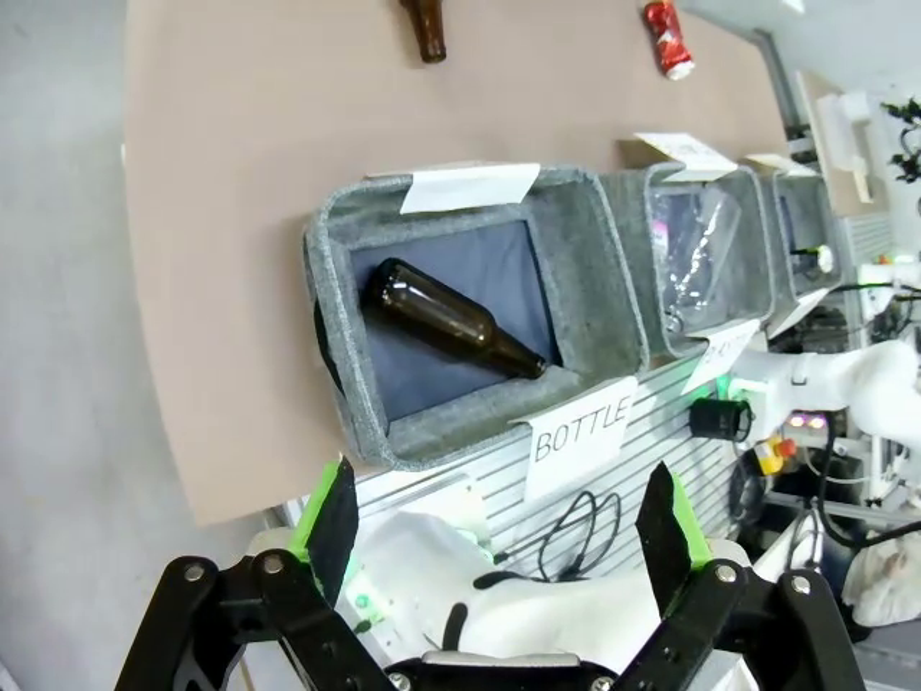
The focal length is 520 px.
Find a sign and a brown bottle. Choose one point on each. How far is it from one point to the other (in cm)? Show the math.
Sign: at (577, 438), depth ≈ 46.9 cm
Brown bottle: at (400, 295), depth ≈ 42.4 cm
Gap in the image plane ≈ 20.1 cm
Depth gap = 46.9 - 42.4 = 4.5 cm
Straight-line distance = sqrt(gap in the image plane^2 + depth gap^2) = sqrt(20.1^2 + 4.5^2) = 20.6 cm
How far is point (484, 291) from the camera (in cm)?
52.8
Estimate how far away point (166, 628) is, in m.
0.07
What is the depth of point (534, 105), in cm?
56.8
